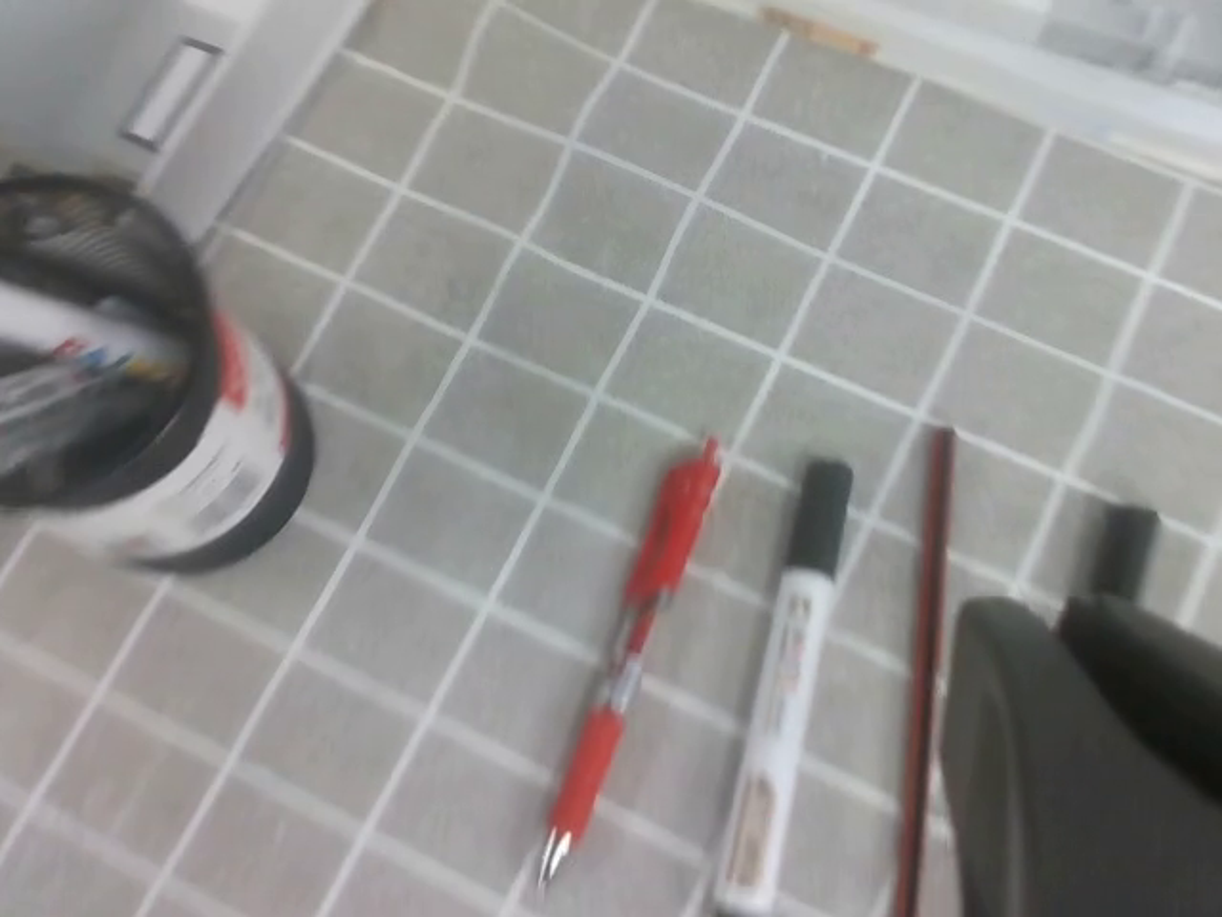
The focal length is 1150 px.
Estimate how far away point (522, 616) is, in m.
0.364
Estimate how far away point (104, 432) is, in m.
0.295
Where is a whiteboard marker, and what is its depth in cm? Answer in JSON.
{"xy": [1127, 547], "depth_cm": 34.6}
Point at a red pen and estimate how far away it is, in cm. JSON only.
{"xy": [632, 660], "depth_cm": 35.1}
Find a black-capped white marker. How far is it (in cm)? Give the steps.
Pixel: (783, 705)
Opposite edges: (758, 684), (812, 694)
Apparent span = √((812 − 758)² + (694 − 684)²) = 55 px
True span ≈ 1.6 cm
Distance from the camera = focal length × true span / apparent span = 1150 × 1.6 / 55 = 33.5 cm
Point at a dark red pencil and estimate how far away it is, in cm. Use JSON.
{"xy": [927, 671], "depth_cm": 35.1}
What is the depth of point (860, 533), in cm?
36.4
